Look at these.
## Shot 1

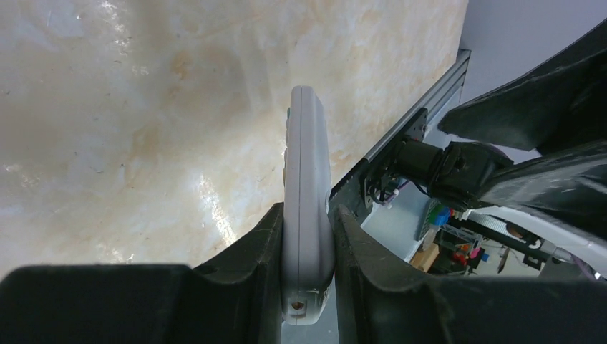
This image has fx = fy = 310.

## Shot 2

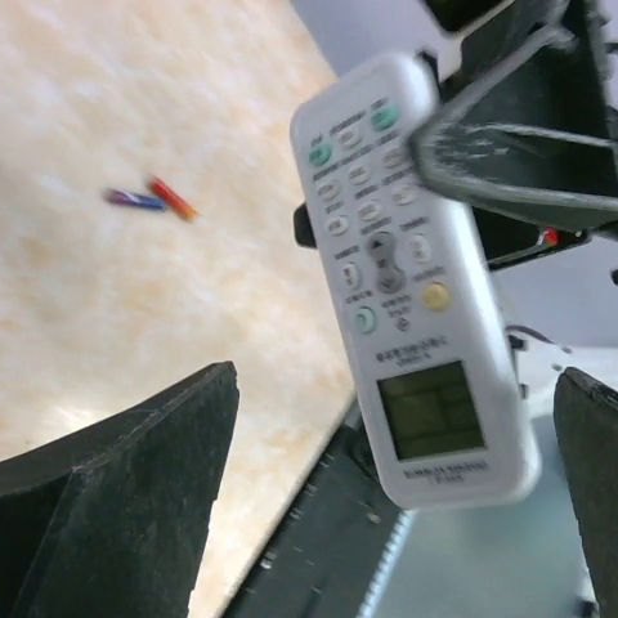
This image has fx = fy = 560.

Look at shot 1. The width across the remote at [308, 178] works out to 1.8 cm.
